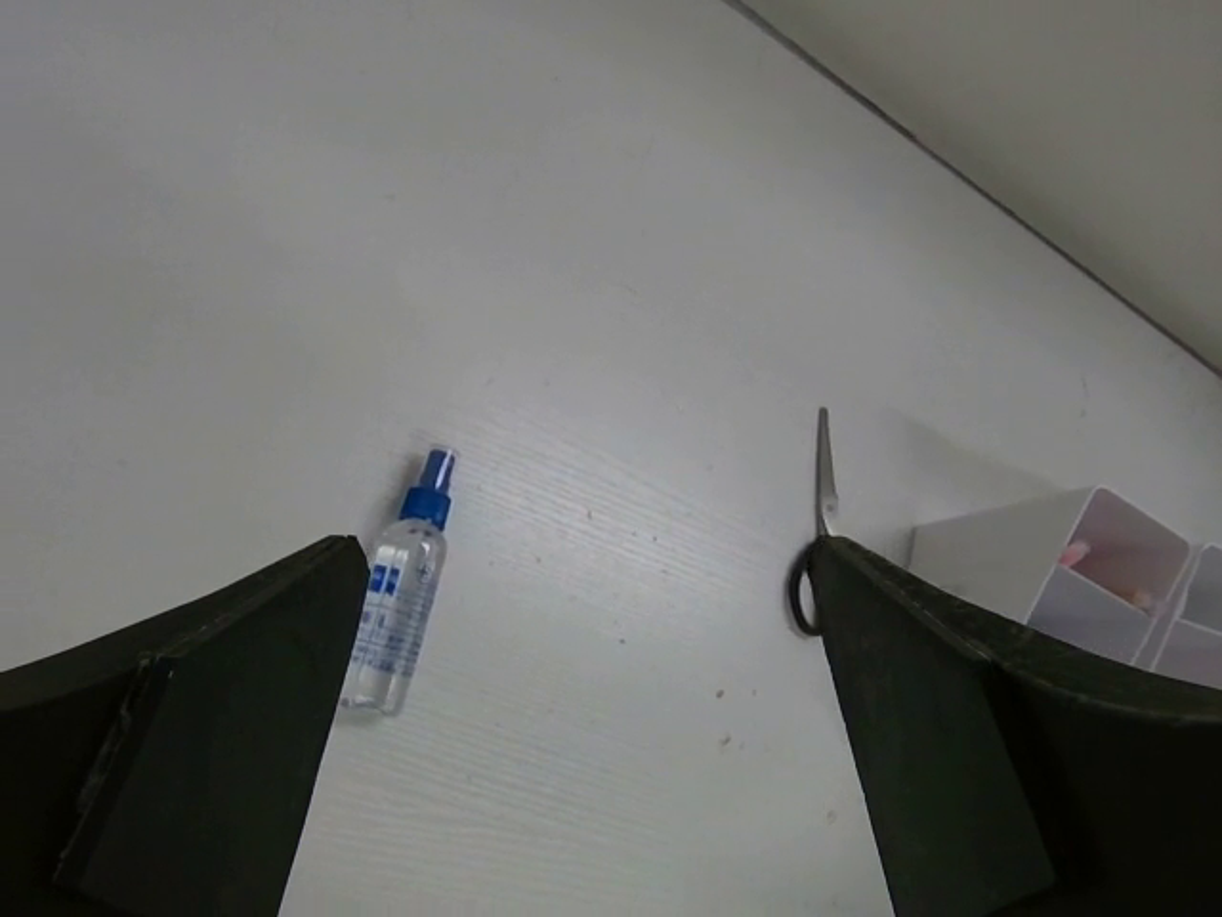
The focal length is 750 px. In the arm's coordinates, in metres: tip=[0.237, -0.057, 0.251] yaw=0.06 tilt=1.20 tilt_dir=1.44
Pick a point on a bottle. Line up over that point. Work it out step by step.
Bottle: pixel (409, 553)
Going straight down, the gripper lands at: (394, 622)
Gap right in the picture ≈ 0.006 m
Gap up in the picture ≈ 0.034 m
Picture right, in the arm's axes = (cos(yaw), sin(yaw)) = (cos(0.06), sin(0.06)) = (0.998, 0.060)
Picture up, in the arm's axes = (-sin(yaw), cos(yaw)) = (-0.060, 0.998)
Move = gap right × picture right + gap up × picture up = 0.006 × (0.998, 0.060) + 0.034 × (-0.060, 0.998) = (0.004, 0.034) m
New position = tip + move = (0.237, -0.057) + (0.004, 0.034) = (0.241, -0.023) m
Distance to move = √(0.004² + 0.034²) = 0.034 m
Lined up before the move (within 0.02 m)? 0.034 ≥ 0.02, so no
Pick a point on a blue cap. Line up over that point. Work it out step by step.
Blue cap: pixel (426, 501)
Going straight down, the gripper lands at: (394, 622)
Gap right in the picture ≈ 0.011 m
Gap up in the picture ≈ 0.058 m
Picture right, in the arm's axes = (cos(yaw), sin(yaw)) = (cos(0.06), sin(0.06)) = (0.998, 0.060)
Picture up, in the arm's axes = (-sin(yaw), cos(yaw)) = (-0.060, 0.998)
Move = gap right × picture right + gap up × picture up = 0.011 × (0.998, 0.060) + 0.058 × (-0.060, 0.998) = (0.007, 0.059) m
New position = tip + move = (0.237, -0.057) + (0.007, 0.059) = (0.244, 0.002) m
Distance to move = √(0.007² + 0.059²) = 0.059 m
Lined up before the move (within 0.02 m)? 0.059 ≥ 0.02, so no
